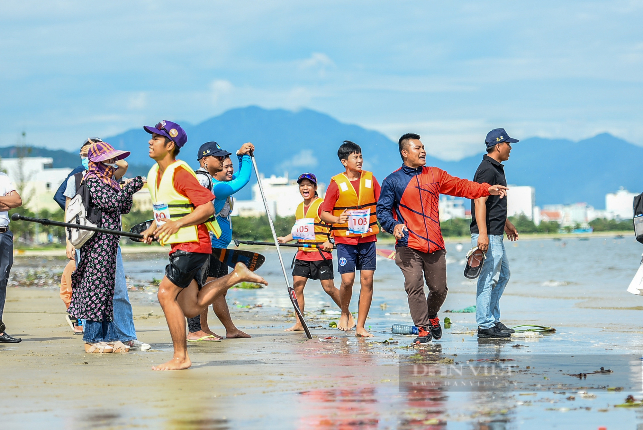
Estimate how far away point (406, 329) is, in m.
16.156
